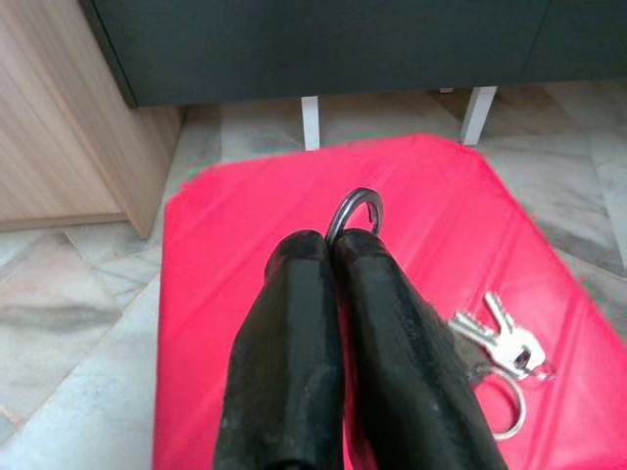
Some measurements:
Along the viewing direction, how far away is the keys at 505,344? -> I'd estimate 211 millimetres.
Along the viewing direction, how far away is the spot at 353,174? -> I'd estimate 312 millimetres.
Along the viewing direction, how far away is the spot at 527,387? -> I'd estimate 199 millimetres.
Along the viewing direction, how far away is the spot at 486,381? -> I'd estimate 201 millimetres.
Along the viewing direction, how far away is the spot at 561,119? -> I'd estimate 1045 millimetres.
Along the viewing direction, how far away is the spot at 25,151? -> I'd estimate 662 millimetres.
